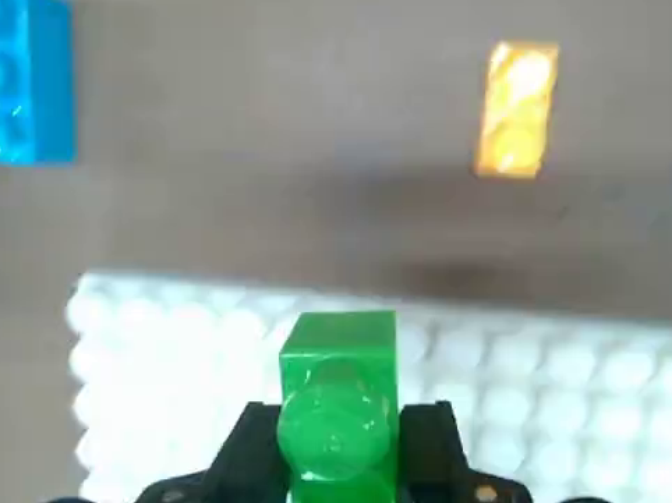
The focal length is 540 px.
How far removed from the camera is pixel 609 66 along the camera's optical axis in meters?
0.286

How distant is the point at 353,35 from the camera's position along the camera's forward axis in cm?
30.8

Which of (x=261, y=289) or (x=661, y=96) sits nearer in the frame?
(x=661, y=96)

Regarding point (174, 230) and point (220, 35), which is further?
point (174, 230)

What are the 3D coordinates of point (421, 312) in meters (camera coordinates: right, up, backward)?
(0.051, -0.037, -0.319)

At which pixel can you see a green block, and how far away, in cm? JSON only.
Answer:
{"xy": [340, 440], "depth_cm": 11.4}

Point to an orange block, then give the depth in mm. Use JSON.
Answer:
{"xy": [519, 107], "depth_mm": 254}

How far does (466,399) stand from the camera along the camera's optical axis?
306 millimetres

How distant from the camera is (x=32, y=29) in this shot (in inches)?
12.23

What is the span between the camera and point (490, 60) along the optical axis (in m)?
0.297

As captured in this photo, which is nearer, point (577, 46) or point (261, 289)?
point (577, 46)

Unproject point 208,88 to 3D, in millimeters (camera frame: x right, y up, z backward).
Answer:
(-75, 97, -330)

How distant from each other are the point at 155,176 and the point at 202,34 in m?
0.091

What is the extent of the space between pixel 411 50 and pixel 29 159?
8.86 inches

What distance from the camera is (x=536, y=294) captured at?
31.9 cm

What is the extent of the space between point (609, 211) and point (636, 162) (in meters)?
0.031

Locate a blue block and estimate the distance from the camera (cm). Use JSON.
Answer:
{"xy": [10, 68], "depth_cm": 30.4}

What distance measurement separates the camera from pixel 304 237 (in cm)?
33.8

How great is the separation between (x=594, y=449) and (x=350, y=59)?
26.7 cm

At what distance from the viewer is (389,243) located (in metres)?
0.329
